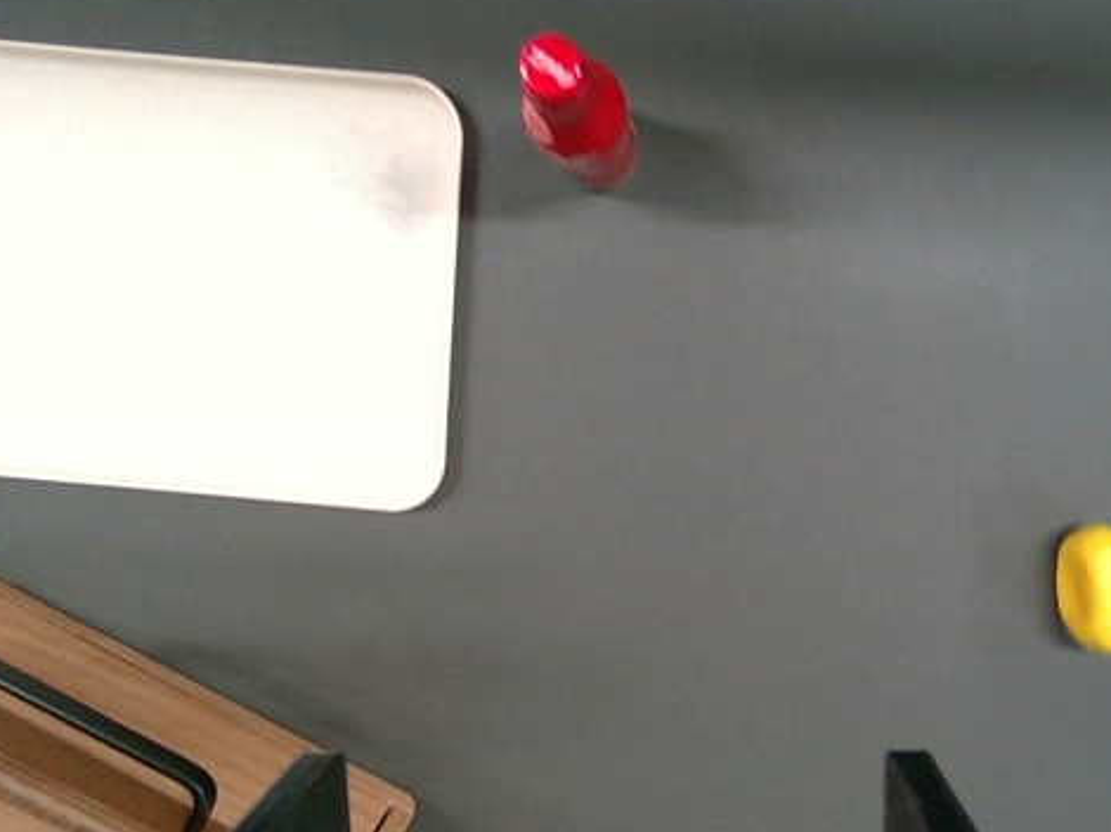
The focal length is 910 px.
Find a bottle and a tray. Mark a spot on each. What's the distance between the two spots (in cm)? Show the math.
Bottle: pixel (575, 114), depth ≈ 40.6 cm
Tray: pixel (176, 265), depth ≈ 56.9 cm
Difference across the image ≈ 26.9 cm
Depth difference = 56.9 - 40.6 = 16.3 cm
Distance = sqrt(difference across the image^2 + depth difference^2) = sqrt(26.9^2 + 16.3^2) = 31.5 cm
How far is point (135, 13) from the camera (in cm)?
54.8
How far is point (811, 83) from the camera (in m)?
0.554
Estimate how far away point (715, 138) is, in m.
0.559
